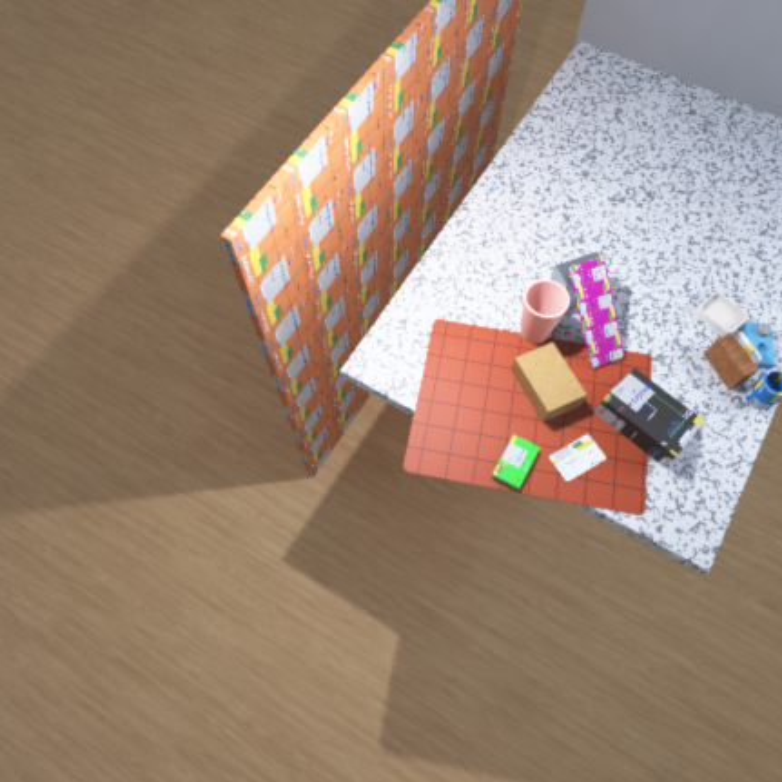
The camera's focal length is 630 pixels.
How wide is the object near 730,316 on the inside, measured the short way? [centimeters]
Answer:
5.7
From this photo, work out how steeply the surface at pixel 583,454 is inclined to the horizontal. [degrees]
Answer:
0
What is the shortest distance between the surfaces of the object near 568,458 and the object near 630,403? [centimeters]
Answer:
4.3
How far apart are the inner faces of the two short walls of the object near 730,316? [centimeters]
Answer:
7.3
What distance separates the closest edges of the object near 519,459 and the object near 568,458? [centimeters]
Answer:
2.2
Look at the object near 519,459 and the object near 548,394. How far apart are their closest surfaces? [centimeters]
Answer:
5.3
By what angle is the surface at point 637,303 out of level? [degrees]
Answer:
0
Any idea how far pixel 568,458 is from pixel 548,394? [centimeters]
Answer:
11.7
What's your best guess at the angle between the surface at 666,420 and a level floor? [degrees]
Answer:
23
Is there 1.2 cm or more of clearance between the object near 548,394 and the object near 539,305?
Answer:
Yes.
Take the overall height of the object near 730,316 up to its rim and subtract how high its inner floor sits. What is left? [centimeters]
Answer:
1.5
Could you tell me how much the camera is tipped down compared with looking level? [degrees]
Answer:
63
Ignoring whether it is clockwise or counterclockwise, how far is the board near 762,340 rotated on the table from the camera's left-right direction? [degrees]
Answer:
82
